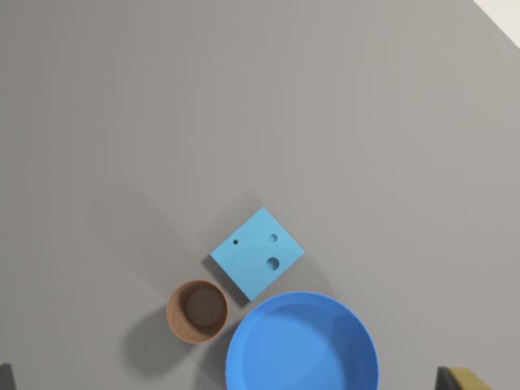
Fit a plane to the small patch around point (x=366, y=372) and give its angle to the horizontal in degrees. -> Roughly 57 deg.
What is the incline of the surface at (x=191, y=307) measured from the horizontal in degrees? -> Roughly 2 deg.
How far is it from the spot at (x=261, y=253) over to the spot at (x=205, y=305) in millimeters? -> Roughly 77 millimetres.
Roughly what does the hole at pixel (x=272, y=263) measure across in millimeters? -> Roughly 13 millimetres.
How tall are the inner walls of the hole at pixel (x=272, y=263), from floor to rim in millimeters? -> Roughly 7 millimetres.
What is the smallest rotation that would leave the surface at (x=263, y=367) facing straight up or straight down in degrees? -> Roughly 0 deg.
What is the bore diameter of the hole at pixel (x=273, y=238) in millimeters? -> Roughly 9 millimetres.
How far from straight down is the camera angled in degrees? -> Roughly 11 deg.
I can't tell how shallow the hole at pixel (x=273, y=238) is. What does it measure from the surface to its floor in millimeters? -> Roughly 3 millimetres.
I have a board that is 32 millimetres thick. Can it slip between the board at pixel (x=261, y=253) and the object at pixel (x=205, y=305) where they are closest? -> Nope.
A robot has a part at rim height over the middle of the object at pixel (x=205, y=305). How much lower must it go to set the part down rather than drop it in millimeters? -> Roughly 46 millimetres.
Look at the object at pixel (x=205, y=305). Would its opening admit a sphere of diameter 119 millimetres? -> Nope.
